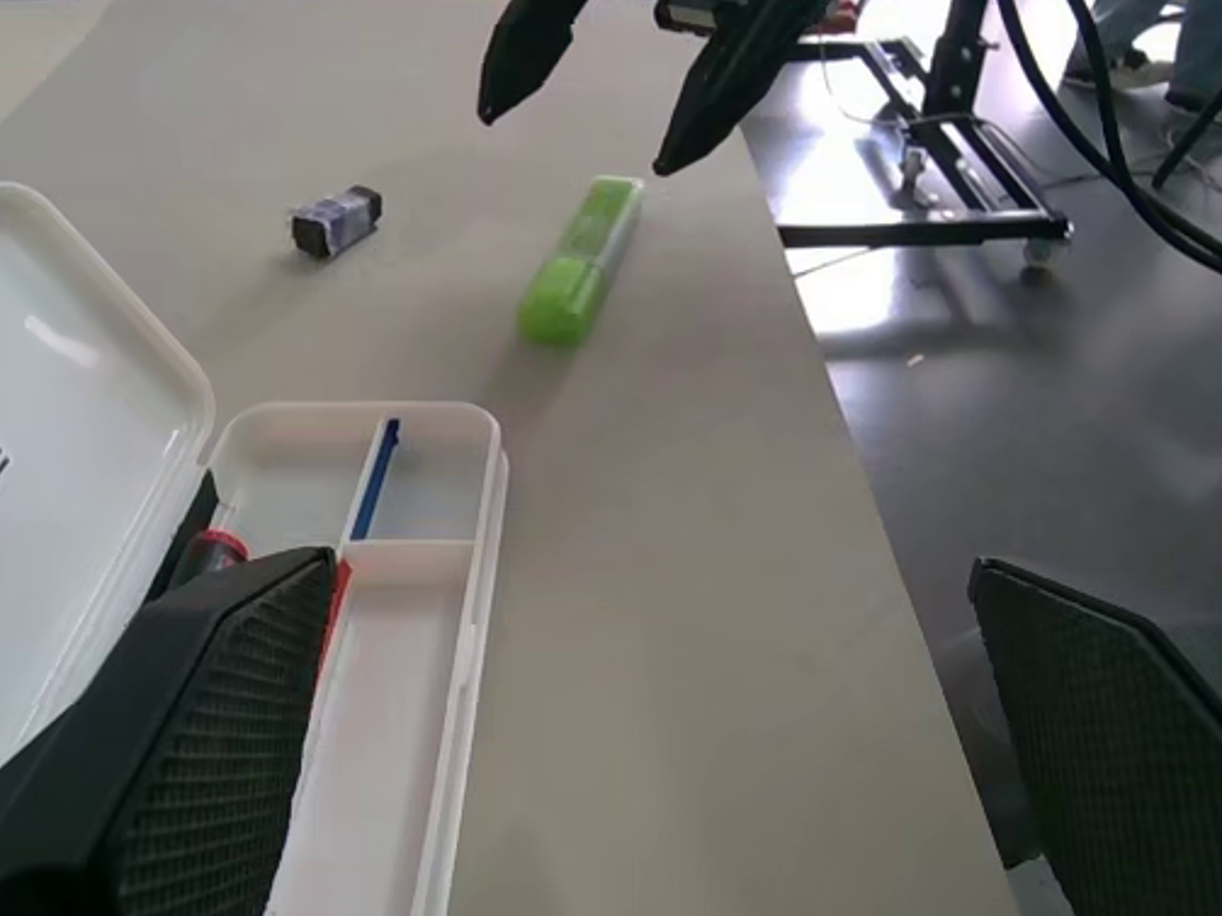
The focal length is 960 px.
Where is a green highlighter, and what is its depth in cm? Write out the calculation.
Position in the image: (562, 302)
Opposite edges: (557, 246), (613, 274)
Span in the image = √((613 − 557)² + (274 − 246)²) = 63 px
Real span ≈ 2.4 cm
Depth = focal length × real span ÷ span in the image = 960 × 2.4 ÷ 63 = 36.6 cm
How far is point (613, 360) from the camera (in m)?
0.341
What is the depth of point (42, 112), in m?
0.507
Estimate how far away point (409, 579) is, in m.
0.259
